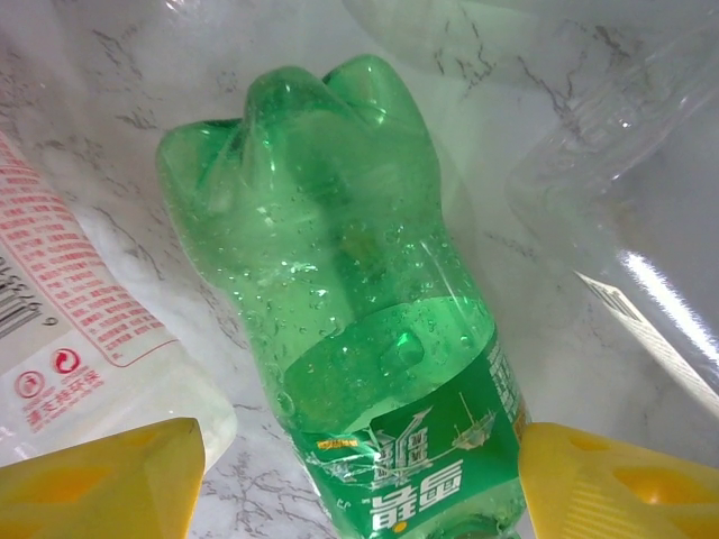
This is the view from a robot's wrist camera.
<question>Estimate the camera's range to the point at 85,428.
A. 8.1 inches
B. 3.8 inches</question>
<answer>B.</answer>
<question>At what distance from the camera does the point at 598,88 appear?
A. 5.0 inches
B. 49.5 inches
C. 23.0 inches
D. 10.7 inches</question>
<answer>A.</answer>
<question>Can you measure the point at 592,236 to the point at 238,104?
A. 7.5 inches
B. 4.2 inches</question>
<answer>B.</answer>
